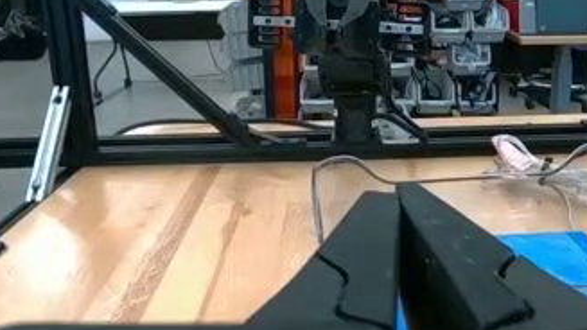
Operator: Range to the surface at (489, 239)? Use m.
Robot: 0.081
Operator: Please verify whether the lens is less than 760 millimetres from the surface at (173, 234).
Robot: yes
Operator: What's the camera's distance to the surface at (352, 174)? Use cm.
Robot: 69.6
